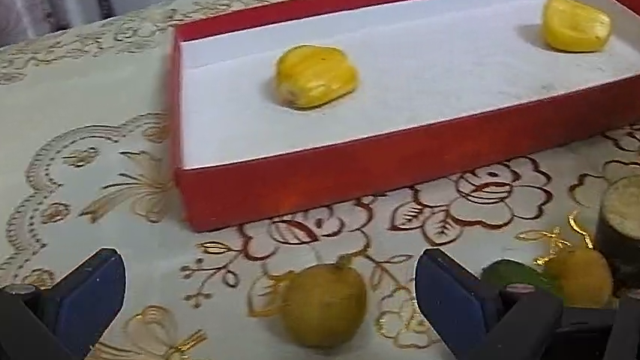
(1) Working up from the photo's lower edge, would the small round brown-green fruit near x=323, y=299 be met later than the yellow fruit near x=315, y=76?
Solution: no
(2) In a camera frame with z pointing forward, is the z-offset from the yellow fruit near x=315, y=76 to the small round brown-green fruit near x=323, y=299 positive or negative?
Solution: negative
(3) If a grayscale depth render shows close things white and distant things black, which would be whiter, the small round brown-green fruit near x=323, y=299 or the yellow fruit near x=315, y=76?
Solution: the small round brown-green fruit
